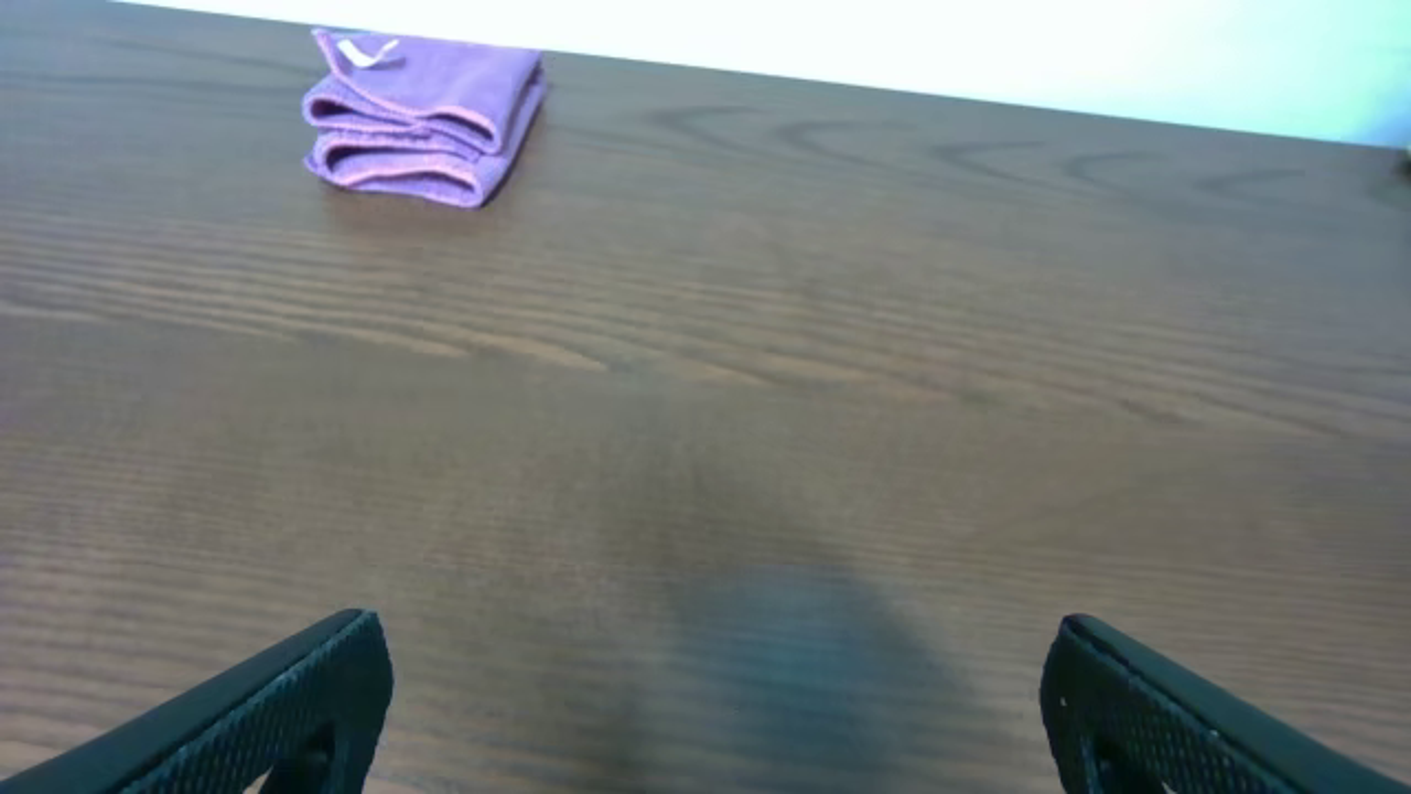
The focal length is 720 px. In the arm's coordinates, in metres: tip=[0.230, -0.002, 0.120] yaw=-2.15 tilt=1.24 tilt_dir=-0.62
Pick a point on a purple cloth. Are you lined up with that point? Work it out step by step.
Purple cloth: pixel (424, 117)
Going straight down, the gripper lands: below the picture
Offset right in the picture ≈ -0.144 m
Offset up in the picture ≈ 0.328 m
Picture right, in the arm's axes = (cos(yaw), sin(yaw)) = (cos(-2.15), sin(-2.15)) = (-0.547, -0.837)
Picture up, in the arm's axes = (-sin(yaw), cos(yaw)) = (0.837, -0.547)
Move = offset right · picture right + offset up · picture up = -0.144 · (-0.547, -0.837) + 0.328 · (0.837, -0.547) = (0.353, -0.059) m
New position = tip + move = (0.230, -0.002) + (0.353, -0.059) = (0.583, -0.061) m
Distance to move = √(0.353² + (-0.059)²) = 0.358 m
Lined up (within 0.02 m)? 0.358 ≥ 0.02, so no
